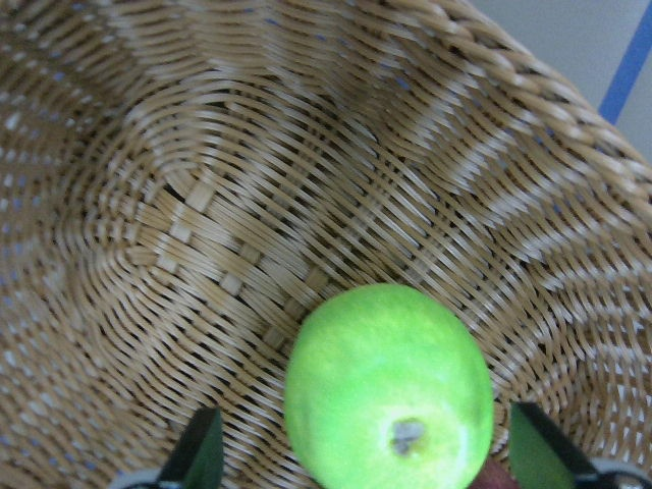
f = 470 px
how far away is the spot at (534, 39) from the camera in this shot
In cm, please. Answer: I'd say 20.5 cm.
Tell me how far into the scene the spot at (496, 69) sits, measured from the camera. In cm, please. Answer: The camera is 14.8 cm from the spot at (496, 69).
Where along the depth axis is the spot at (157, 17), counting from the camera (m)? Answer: About 0.165 m.
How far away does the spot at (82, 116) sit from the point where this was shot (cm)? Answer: Roughly 19.4 cm from the viewpoint.
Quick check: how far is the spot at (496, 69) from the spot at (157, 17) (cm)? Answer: approx 11.6 cm
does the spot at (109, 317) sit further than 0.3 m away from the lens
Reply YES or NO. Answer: NO
